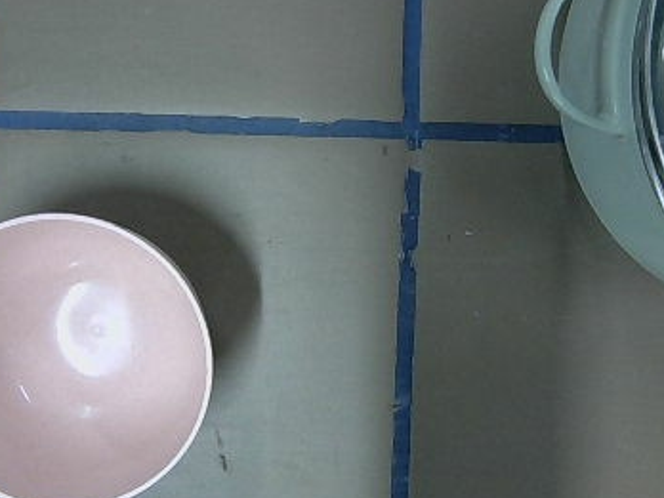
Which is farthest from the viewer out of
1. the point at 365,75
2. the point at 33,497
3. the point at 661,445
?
the point at 661,445

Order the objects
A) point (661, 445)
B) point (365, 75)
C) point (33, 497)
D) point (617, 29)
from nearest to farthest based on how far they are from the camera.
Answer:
point (617, 29) < point (33, 497) < point (365, 75) < point (661, 445)

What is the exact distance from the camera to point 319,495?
0.52 meters

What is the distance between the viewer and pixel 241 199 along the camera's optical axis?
0.49m

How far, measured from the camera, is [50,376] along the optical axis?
0.50m

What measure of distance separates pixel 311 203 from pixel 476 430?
6.33 inches

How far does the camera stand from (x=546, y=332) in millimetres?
501

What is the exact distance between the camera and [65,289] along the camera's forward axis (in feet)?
1.61

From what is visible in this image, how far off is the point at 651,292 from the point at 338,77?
21.3 centimetres

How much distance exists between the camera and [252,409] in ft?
1.67

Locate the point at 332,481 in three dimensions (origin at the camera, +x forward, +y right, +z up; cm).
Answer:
(51.7, 0.1, -13.4)

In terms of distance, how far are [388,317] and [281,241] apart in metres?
0.07

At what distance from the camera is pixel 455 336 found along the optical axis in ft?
1.65

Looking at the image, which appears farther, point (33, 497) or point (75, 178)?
point (75, 178)

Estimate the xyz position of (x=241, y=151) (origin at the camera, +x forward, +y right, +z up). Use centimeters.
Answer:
(48.7, -5.0, 5.4)

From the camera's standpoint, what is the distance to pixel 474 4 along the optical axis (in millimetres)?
472

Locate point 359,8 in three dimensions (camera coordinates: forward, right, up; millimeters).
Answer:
(474, 15, 130)

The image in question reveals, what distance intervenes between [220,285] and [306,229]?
0.06 meters

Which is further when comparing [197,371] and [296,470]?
[296,470]

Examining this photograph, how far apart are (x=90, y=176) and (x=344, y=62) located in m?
0.15

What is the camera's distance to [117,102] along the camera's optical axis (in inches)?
19.02

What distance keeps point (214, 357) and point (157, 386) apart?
0.04 metres

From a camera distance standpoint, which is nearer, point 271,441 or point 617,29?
point 617,29
